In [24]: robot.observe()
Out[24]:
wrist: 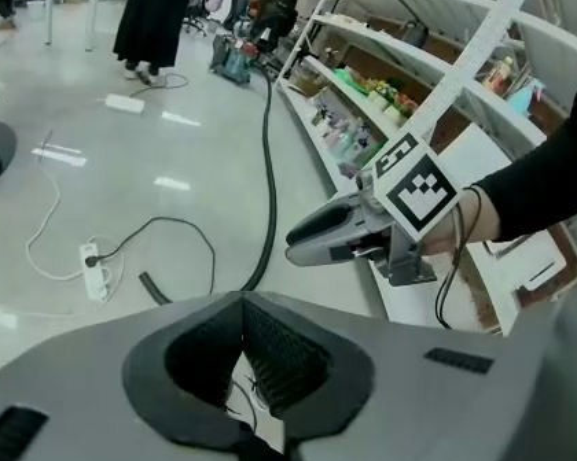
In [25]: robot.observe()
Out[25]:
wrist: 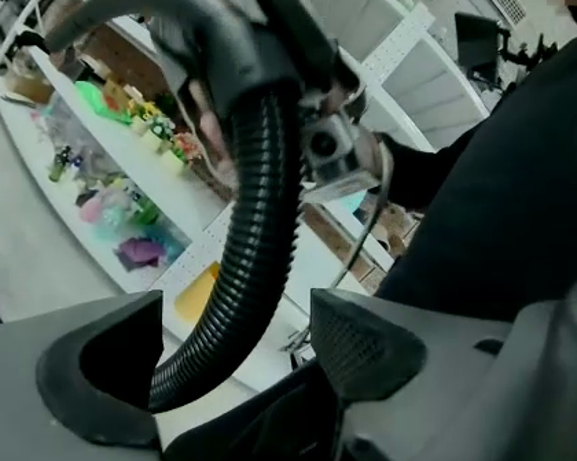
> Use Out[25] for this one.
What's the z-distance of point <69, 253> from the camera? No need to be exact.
695 millimeters
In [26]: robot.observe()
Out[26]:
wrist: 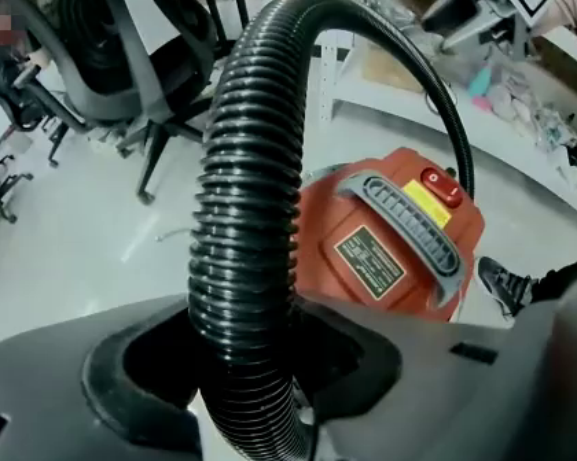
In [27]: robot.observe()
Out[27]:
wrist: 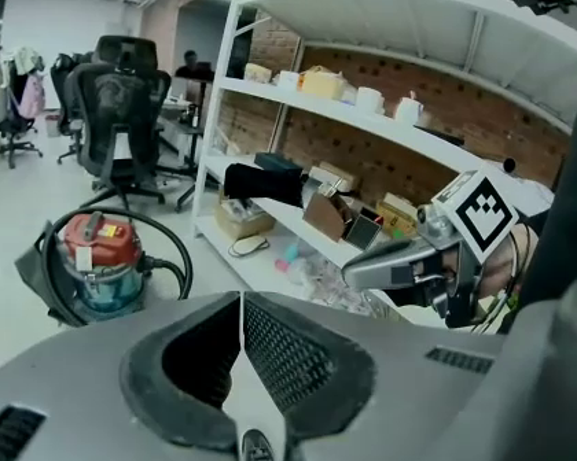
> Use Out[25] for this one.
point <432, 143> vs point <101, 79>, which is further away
point <432, 143>
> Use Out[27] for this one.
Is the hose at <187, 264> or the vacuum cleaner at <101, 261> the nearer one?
the vacuum cleaner
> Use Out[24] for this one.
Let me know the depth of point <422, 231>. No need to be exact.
197 millimeters
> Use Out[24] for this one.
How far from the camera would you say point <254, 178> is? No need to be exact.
1156 millimeters
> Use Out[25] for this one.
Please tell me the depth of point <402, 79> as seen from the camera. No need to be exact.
996 millimeters
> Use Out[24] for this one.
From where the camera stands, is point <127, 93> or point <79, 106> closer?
point <79, 106>
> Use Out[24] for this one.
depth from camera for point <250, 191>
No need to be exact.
1081 millimeters
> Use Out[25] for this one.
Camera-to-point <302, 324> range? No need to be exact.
932 millimeters
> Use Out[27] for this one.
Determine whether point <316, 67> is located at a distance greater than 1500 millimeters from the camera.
nope
